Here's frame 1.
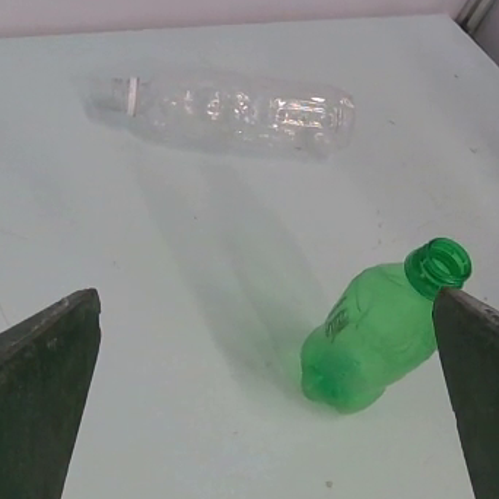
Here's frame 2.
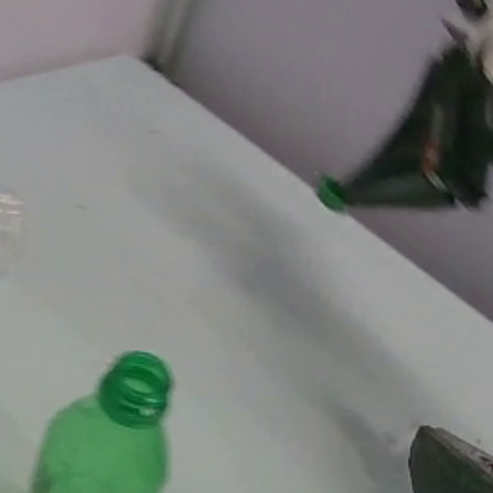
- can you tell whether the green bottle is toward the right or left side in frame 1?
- Right.
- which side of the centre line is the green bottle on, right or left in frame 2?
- Left.
